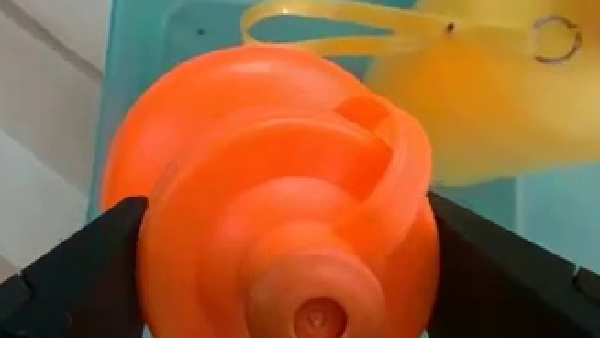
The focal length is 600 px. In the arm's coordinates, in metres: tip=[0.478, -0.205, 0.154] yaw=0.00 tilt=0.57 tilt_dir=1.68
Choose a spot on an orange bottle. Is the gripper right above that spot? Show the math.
Orange bottle: pixel (276, 250)
Where the gripper would land: (292, 232)
Offset right in the image ≈ -0.003 m
Offset up in the image ≈ -0.004 m
Image right, in the arm's axes = (cos(yaw), sin(yaw)) = (cos(0.00), sin(0.00)) = (1.000, 0.000)
Image up, in the arm's axes = (-sin(yaw), cos(yaw)) = (0.000, 1.000)
Move = offset right × image right + offset up × image up = -0.003 × (1.000, 0.000) + (-0.004) × (0.000, 1.000) = (-0.003, -0.004) m
Goal = tip + move = (0.478, -0.205) + (-0.003, -0.004) = (0.475, -0.209) m
Length of the move = √((-0.003)² + (-0.004)²) = 0.005 m
Lined up (within 0.02 m)? 0.005 < 0.02, so yes
